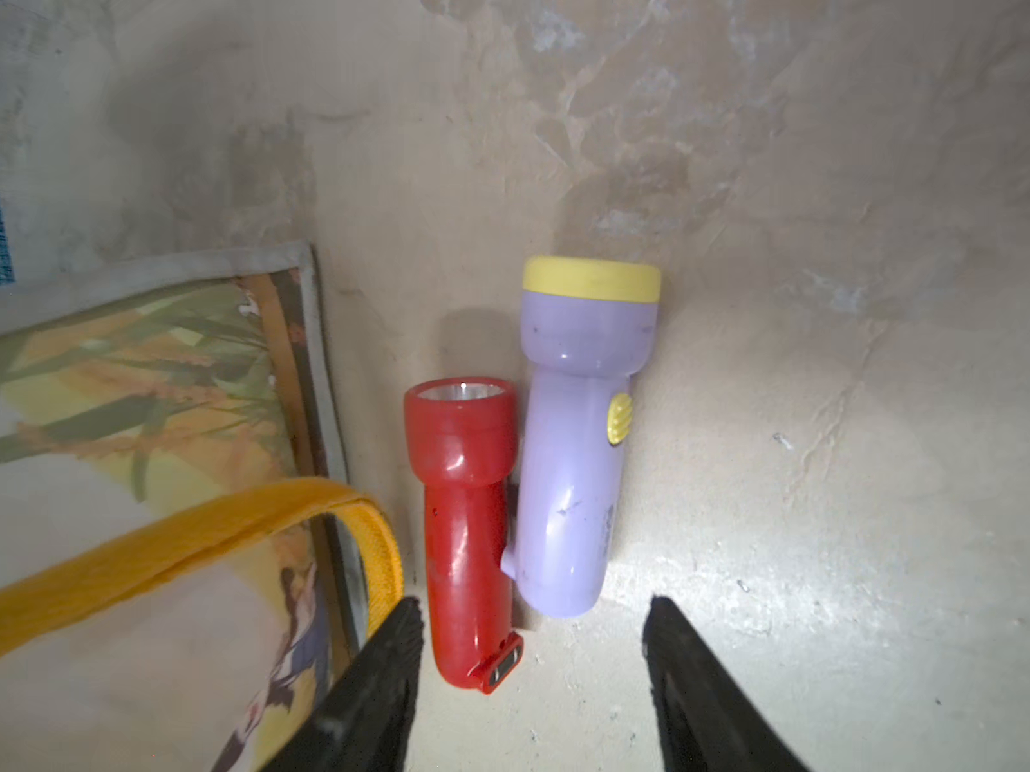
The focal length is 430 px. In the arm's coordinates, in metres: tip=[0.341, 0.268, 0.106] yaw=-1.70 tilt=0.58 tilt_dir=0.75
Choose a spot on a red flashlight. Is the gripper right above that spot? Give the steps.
Red flashlight: pixel (459, 411)
Where the gripper would land: (636, 498)
Gap right in the image ~ -0.055 m
Gap up in the image ~ 0.034 m
Image right, in the arm's axes = (cos(yaw), sin(yaw)) = (cos(-1.70), sin(-1.70)) = (-0.129, -0.992)
Image up, in the arm's axes = (-sin(yaw), cos(yaw)) = (0.992, -0.129)
Move = gap right * image right + gap up * image up = -0.055 * (-0.129, -0.992) + 0.034 * (0.992, -0.129) = (0.041, 0.050) m
Goal = tip + move = (0.341, 0.268) + (0.041, 0.050) = (0.382, 0.318) m
Length of the move = sqrt(0.041**2 + 0.050**2) = 0.065 m
Lined up (within 0.02 m)? 0.065 >= 0.02, so no
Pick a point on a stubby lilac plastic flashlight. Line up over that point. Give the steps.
Stubby lilac plastic flashlight: pixel (588, 301)
Where the gripper would land: (636, 498)
Gap right in the image ~ -0.006 m
Gap up in the image ~ 0.069 m
Image right, in the arm's axes = (cos(yaw), sin(yaw)) = (cos(-1.70), sin(-1.70)) = (-0.129, -0.992)
Image up, in the arm's axes = (-sin(yaw), cos(yaw)) = (0.992, -0.129)
Move = gap right * image right + gap up * image up = -0.006 * (-0.129, -0.992) + 0.069 * (0.992, -0.129) = (0.069, -0.003) m
Goal = tip + move = (0.341, 0.268) + (0.069, -0.003) = (0.410, 0.265) m
Length of the move = sqrt(0.069**2 + (-0.003)**2) = 0.069 m
Lined up to begin with (within 0.02 m)? 0.069 >= 0.02, so no
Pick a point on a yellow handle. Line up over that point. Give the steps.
Yellow handle: pixel (137, 561)
Where the gripper would land: (636, 498)
Gap right in the image ~ -0.099 m
Gap up in the image ~ 0.005 m (measured in the arm's xy plane; from this camera angle, the point appears below the landing spot)
Image right, in the arm's axes = (cos(yaw), sin(yaw)) = (cos(-1.70), sin(-1.70)) = (-0.129, -0.992)
Image up, in the arm's axes = (-sin(yaw), cos(yaw)) = (0.992, -0.129)
Move = gap right * image right + gap up * image up = -0.099 * (-0.129, -0.992) + 0.005 * (0.992, -0.129) = (0.018, 0.098) m
Goal = tip + move = (0.341, 0.268) + (0.018, 0.098) = (0.359, 0.366) m
Length of the move = sqrt(0.018**2 + 0.098**2) = 0.100 m
Lined up to begin with (within 0.02 m)? 0.100 >= 0.02, so no
